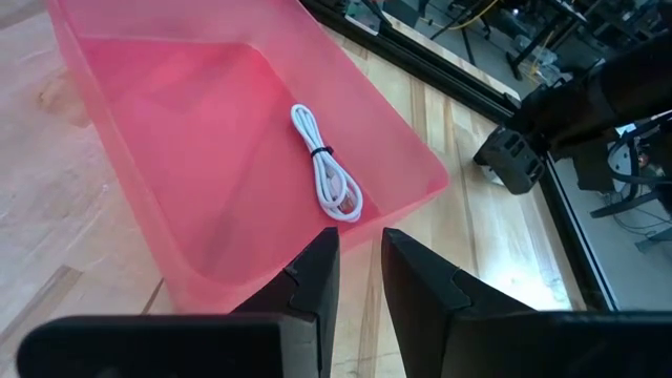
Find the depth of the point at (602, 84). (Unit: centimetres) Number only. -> 27.6
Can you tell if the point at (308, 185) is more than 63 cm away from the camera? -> no
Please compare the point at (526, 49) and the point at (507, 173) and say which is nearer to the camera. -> point at (507, 173)
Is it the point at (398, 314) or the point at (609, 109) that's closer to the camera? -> point at (398, 314)
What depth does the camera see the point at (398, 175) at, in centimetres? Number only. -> 26.9
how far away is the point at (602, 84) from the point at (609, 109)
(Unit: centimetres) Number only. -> 2.1
